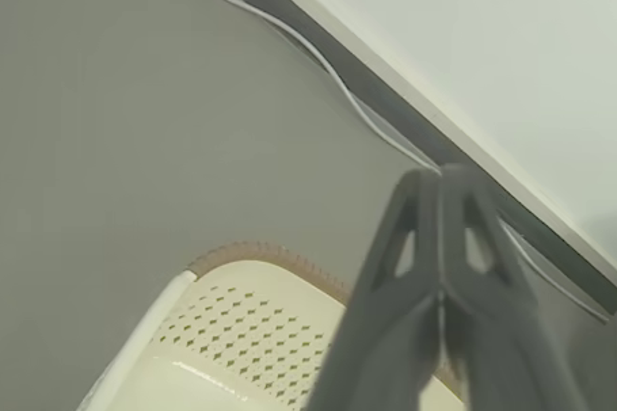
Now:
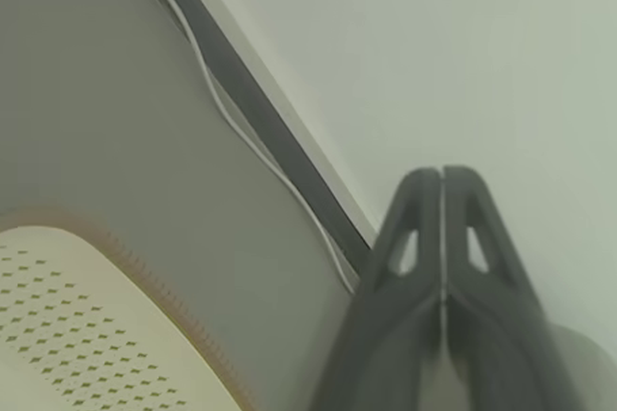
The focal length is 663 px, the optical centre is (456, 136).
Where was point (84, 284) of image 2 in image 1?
[289, 307]
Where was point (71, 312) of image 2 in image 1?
[285, 336]
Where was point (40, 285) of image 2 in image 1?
[254, 316]
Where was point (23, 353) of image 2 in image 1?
[256, 381]
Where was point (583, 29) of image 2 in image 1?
out of view
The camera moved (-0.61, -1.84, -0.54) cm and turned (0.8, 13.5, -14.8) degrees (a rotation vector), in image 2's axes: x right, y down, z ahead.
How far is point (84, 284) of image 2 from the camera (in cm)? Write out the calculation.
In image 1: (289, 307)
Lens distortion: too large to triangulate
Depth ~ 43.3 cm
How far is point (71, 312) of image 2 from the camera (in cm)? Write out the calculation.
In image 1: (285, 336)
Lens distortion: too large to triangulate
Depth ~ 45.1 cm
